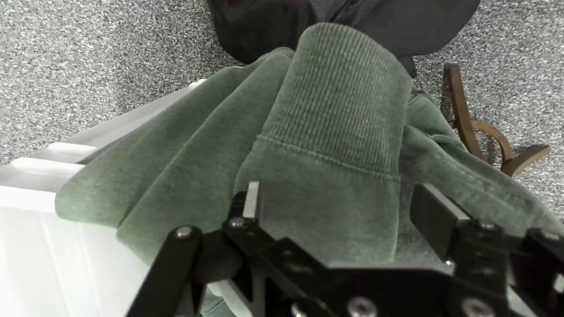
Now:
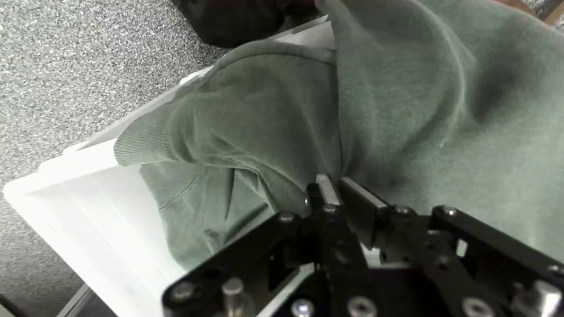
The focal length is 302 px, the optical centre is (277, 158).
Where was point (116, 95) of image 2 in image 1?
[93, 52]
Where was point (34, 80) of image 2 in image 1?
out of view
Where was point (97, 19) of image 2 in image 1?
out of view
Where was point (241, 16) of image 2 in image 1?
[274, 42]
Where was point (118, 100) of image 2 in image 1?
[92, 57]
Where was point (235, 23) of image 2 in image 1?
[264, 45]
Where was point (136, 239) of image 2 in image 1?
[92, 274]
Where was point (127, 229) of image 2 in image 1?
[87, 260]
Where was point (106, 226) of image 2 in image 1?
[66, 256]
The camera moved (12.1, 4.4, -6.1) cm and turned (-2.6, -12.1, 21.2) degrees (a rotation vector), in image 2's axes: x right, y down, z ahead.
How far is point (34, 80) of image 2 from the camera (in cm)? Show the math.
Same point in image 1: out of view, so can't triangulate
Depth by eye ≈ 106.0 cm
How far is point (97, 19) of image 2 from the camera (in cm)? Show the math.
Same point in image 1: out of view, so can't triangulate
Depth by eye ≈ 93.0 cm
